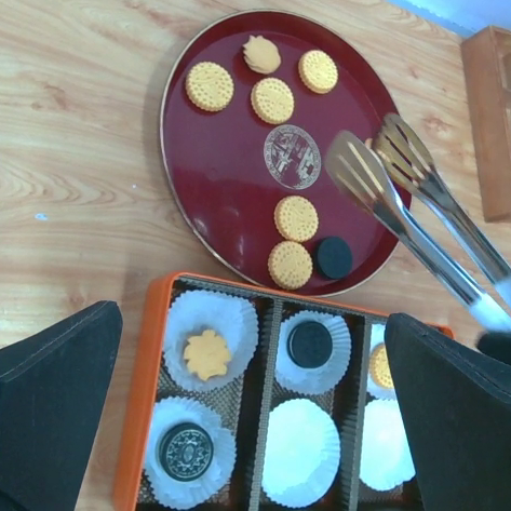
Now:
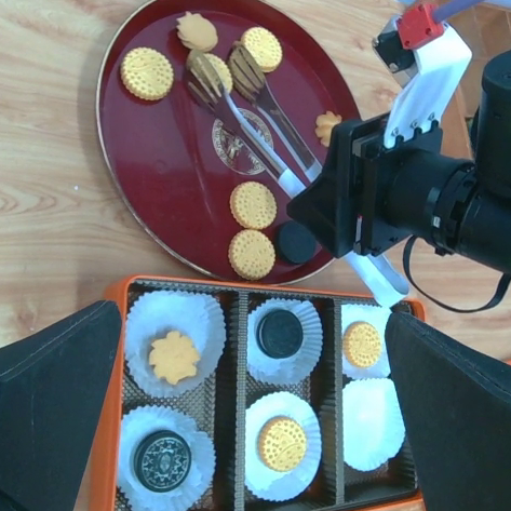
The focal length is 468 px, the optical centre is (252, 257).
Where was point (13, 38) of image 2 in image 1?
[93, 45]
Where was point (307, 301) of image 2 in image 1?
[339, 317]
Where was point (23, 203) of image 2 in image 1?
[85, 196]
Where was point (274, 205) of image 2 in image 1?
[316, 220]
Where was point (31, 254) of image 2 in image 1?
[88, 243]
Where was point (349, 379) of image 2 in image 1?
[372, 398]
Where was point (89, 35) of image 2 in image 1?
[160, 47]
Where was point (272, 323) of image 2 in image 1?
[303, 333]
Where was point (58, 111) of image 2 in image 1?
[126, 115]
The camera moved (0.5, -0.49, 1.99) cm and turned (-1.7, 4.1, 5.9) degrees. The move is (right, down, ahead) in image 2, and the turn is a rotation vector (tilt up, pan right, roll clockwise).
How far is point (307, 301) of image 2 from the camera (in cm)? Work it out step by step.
In image 1: (339, 317)
Lens distortion: small
Corrected for the turn = (339, 317) rotated by (1.7, -4.1, -5.9) degrees = (309, 295)
Parallax in y = 295 - 301 = -6 px, too small to triangulate
Depth by eye ≈ 45.5 cm
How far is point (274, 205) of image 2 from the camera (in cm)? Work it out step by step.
In image 1: (316, 220)
Lens distortion: small
Corrected for the turn = (316, 220) rotated by (1.7, -4.1, -5.9) degrees = (278, 202)
Parallax in x = 278 - 274 = 4 px, too small to triangulate
Depth by eye ≈ 46.8 cm
